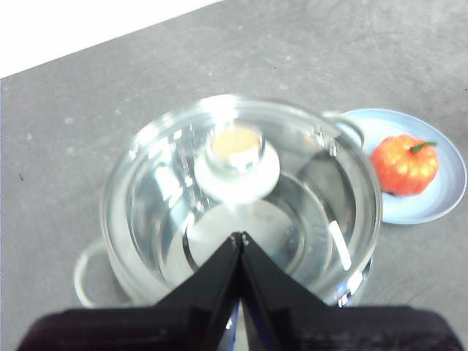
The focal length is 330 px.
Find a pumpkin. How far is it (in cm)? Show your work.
Location: (404, 162)
Edge pixels: (396, 136), (417, 194)
Apparent size = sqrt((417 - 396)**2 + (194 - 136)**2) = 62 px
Physical size ~ 7.7 cm
Depth = focal length * physical size / apparent size = 330 * 7.7 / 62 = 41.0 cm
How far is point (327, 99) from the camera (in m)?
0.558
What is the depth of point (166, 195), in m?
0.357
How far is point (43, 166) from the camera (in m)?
0.505
